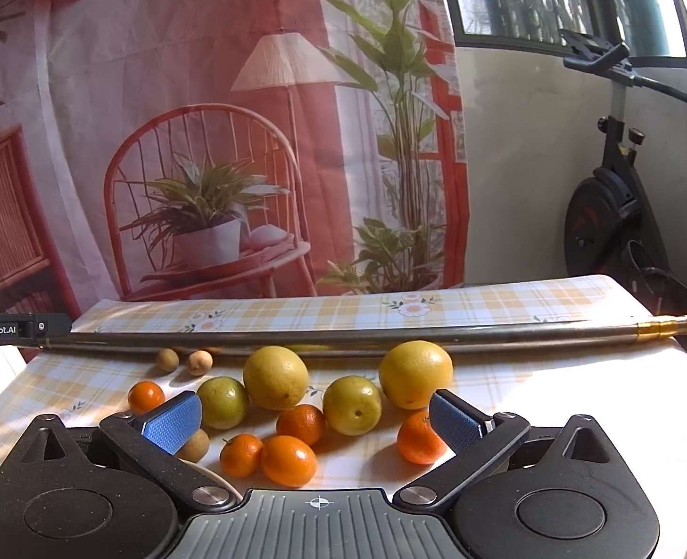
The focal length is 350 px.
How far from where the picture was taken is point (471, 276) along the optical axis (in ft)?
4.492

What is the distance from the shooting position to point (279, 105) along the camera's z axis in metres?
0.650

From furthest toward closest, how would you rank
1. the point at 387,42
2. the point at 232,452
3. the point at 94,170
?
the point at 387,42
the point at 94,170
the point at 232,452

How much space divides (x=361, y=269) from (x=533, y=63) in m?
1.084

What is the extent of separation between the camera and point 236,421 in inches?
10.53

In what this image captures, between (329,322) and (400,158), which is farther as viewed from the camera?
(400,158)

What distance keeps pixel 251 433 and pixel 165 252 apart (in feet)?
1.668

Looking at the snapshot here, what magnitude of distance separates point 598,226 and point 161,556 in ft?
4.074

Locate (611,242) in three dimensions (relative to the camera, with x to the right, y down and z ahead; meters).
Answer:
(0.820, -0.131, 0.840)

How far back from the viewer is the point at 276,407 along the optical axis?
0.893ft

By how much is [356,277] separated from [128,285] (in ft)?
1.778

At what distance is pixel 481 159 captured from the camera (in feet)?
3.926

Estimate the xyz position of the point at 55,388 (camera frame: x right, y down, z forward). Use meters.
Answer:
(-0.373, 0.135, 0.329)

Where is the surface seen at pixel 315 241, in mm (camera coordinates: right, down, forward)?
(-64, -86, 805)

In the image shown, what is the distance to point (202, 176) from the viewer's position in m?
0.631

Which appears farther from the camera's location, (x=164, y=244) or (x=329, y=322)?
(x=164, y=244)

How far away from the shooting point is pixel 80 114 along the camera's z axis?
46.9 cm

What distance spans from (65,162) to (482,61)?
132.8 cm

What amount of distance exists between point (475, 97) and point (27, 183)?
136.1 centimetres

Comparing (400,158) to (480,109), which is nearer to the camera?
(400,158)

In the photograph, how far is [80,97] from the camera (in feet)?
1.498

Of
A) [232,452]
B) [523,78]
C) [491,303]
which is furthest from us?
[523,78]

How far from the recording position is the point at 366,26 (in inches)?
26.08
